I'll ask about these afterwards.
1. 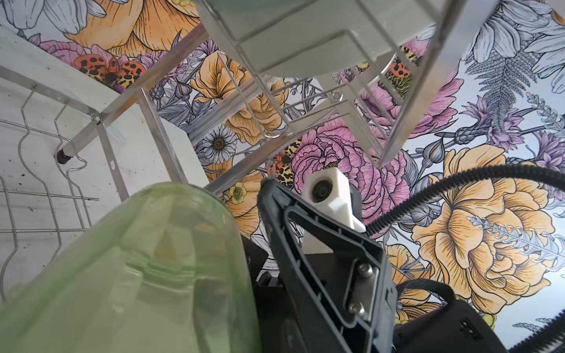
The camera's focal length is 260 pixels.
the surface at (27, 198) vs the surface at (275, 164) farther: the surface at (275, 164)
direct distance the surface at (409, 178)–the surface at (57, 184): 71.7 cm
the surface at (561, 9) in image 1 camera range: 68.4 cm
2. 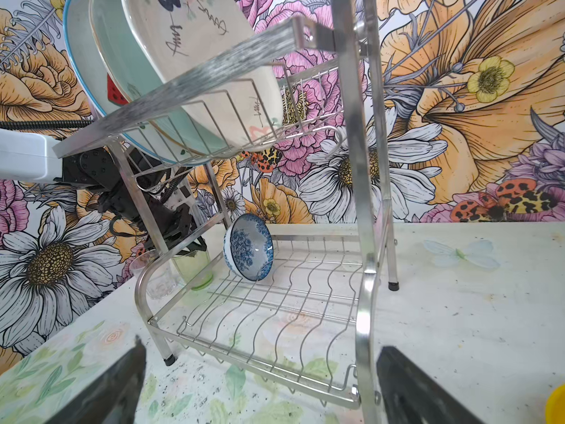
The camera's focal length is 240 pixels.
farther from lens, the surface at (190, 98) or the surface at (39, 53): the surface at (39, 53)
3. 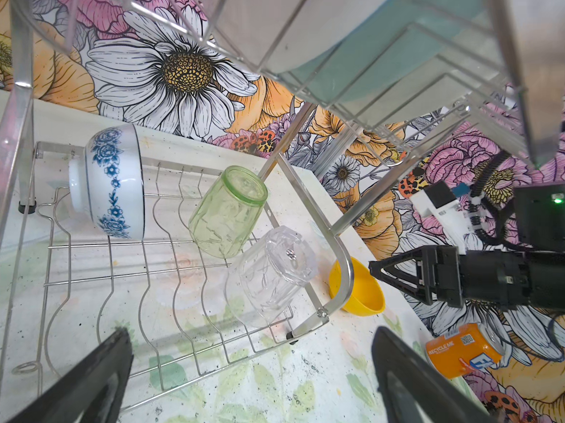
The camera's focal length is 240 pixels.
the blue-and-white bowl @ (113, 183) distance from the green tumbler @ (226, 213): 12.1 cm
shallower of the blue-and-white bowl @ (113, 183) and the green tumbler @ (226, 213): the blue-and-white bowl
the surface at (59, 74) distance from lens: 37.6 cm
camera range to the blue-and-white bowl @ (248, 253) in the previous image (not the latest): 47.8 cm
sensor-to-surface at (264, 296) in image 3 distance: 26.5 cm
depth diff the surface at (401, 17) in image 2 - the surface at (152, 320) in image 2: 13.7 cm
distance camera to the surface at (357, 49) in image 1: 12.3 cm
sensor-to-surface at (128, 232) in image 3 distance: 22.0 cm
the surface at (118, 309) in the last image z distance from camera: 25.3 cm
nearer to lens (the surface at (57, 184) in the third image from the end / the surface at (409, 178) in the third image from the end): the surface at (57, 184) in the third image from the end
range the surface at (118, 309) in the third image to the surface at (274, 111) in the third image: 57.4 cm
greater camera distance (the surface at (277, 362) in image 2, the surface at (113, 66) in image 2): the surface at (277, 362) in image 2
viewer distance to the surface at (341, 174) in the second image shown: 63.6 cm
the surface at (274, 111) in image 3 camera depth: 67.0 cm
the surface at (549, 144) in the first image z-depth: 64.7 cm
